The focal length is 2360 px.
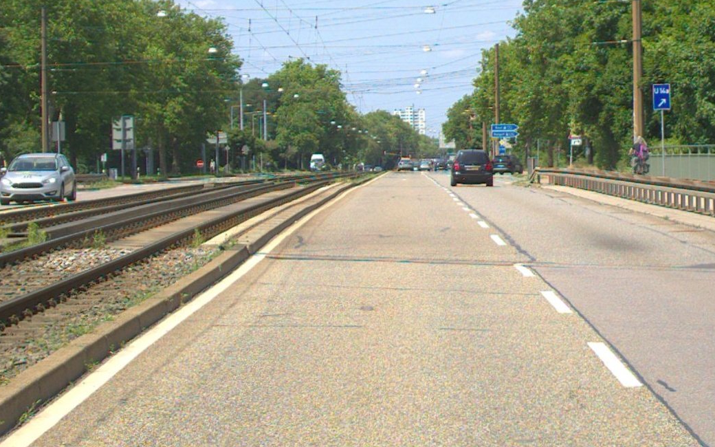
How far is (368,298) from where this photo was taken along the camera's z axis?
75.7 feet

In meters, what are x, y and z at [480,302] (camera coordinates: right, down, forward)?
(1.16, 0.74, 22.32)

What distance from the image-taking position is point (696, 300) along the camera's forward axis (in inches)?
887

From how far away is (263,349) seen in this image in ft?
56.3

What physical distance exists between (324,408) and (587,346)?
4319mm

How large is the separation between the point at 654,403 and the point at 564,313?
6779 mm

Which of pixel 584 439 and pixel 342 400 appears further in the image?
pixel 342 400

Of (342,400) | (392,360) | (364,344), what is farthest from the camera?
(364,344)

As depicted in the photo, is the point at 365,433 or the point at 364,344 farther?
the point at 364,344

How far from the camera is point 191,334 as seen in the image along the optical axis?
18672 mm

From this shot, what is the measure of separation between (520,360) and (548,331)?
235cm

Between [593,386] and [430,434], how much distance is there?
231cm

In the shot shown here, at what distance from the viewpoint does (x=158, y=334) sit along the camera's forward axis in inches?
726

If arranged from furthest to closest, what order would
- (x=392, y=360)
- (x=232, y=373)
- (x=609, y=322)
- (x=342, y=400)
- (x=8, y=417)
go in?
(x=609, y=322) → (x=392, y=360) → (x=232, y=373) → (x=342, y=400) → (x=8, y=417)

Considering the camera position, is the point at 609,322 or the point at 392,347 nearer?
the point at 392,347

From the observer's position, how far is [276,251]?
31737 mm

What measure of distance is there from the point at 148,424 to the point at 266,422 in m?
0.63

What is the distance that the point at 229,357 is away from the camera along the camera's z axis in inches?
653

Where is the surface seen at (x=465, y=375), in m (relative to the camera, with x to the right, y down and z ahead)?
(0.70, 0.98, 15.29)

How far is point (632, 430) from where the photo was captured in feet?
41.3

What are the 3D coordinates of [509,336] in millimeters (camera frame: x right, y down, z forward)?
(1182, 876, 18344)

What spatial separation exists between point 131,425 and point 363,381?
2.53 metres

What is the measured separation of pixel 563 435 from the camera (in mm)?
12390
